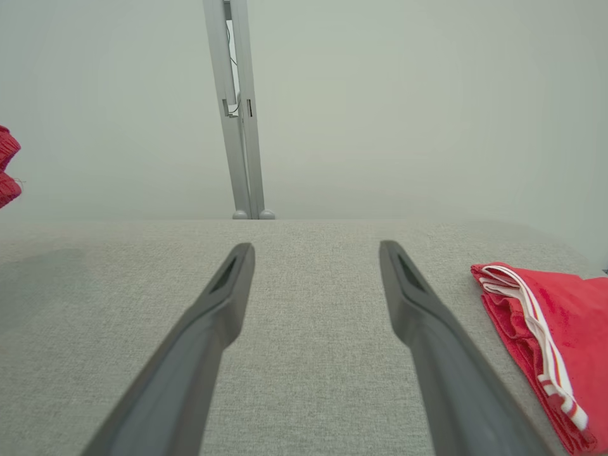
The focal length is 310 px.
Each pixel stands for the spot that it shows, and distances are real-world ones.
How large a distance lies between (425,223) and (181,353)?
451mm

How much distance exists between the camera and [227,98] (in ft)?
2.189

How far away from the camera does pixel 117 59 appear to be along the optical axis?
63.8 cm

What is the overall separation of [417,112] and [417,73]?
0.076 meters

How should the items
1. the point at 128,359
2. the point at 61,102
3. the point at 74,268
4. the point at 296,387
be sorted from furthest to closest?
the point at 61,102 > the point at 74,268 > the point at 128,359 > the point at 296,387

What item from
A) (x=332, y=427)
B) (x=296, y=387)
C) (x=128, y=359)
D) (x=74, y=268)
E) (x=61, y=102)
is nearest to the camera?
(x=332, y=427)

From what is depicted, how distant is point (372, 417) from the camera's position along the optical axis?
21.7cm

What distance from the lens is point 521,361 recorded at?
24.8 centimetres

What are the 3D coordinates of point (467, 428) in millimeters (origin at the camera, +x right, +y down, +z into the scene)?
(30, 36, 56)

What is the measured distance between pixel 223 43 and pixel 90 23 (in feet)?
0.894

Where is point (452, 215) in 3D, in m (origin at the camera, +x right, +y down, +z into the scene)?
(0.364, -0.030, 0.765)

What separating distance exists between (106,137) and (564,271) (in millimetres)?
888

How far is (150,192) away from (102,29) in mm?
357

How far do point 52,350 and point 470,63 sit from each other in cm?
77.3

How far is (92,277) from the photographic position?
0.351 meters

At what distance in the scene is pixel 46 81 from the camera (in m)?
0.666

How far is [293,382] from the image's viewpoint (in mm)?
239

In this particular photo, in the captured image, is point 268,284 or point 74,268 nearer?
point 268,284

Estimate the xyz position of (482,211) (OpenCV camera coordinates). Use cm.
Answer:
(43.5, -3.9, 75.8)

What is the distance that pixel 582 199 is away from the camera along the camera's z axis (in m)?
0.729

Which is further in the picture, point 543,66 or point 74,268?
point 543,66

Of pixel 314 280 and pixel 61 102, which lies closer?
pixel 314 280

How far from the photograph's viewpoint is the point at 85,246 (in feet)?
1.363
